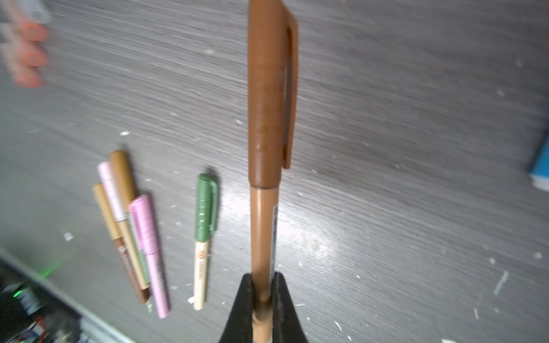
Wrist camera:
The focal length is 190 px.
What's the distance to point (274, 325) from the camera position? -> 2.5 inches
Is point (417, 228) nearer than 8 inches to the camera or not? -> Yes
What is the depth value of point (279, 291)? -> 3.1 inches
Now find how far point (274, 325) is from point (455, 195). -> 5.3 inches
